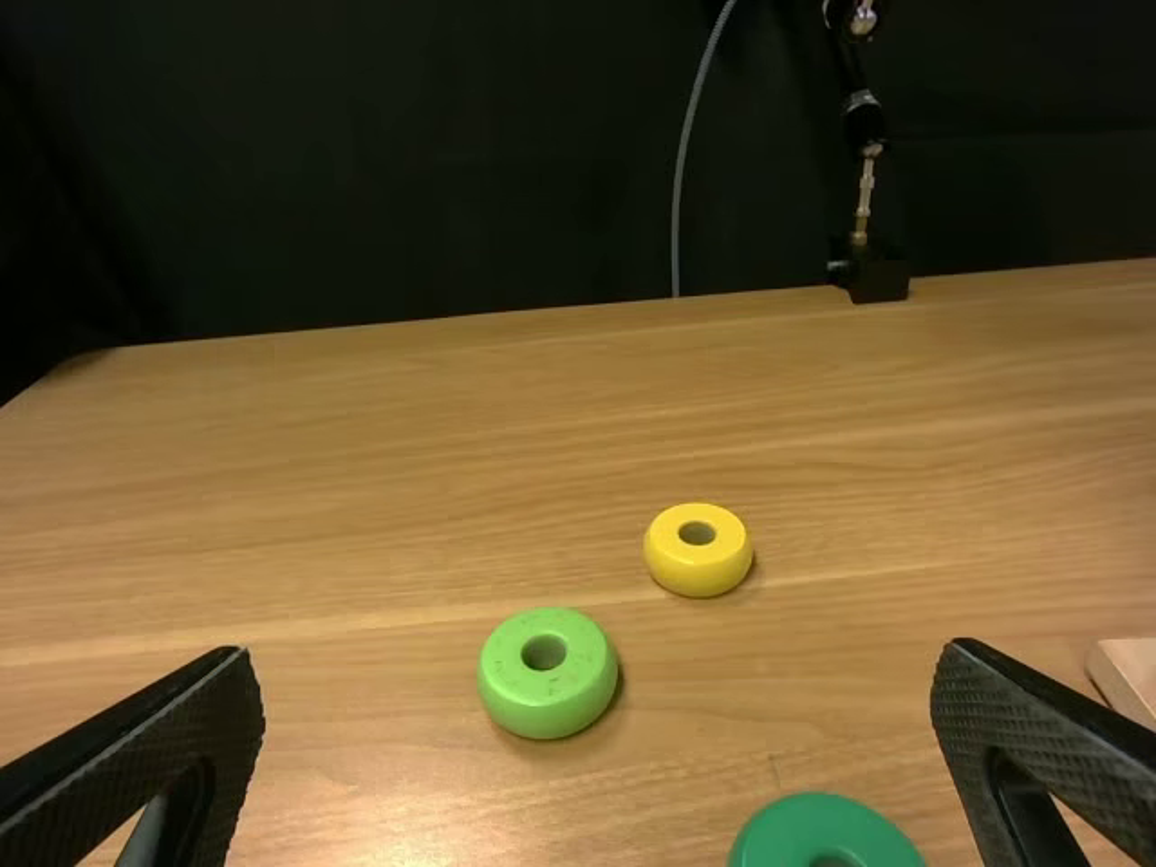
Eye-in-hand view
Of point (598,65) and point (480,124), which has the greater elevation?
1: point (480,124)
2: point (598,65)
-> 2
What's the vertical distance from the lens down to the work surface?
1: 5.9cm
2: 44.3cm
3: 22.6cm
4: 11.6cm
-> 3
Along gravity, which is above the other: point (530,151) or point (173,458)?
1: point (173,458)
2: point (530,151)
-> 2
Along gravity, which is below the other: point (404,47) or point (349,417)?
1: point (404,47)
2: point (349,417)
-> 2
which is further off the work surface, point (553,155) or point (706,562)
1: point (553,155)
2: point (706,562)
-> 1
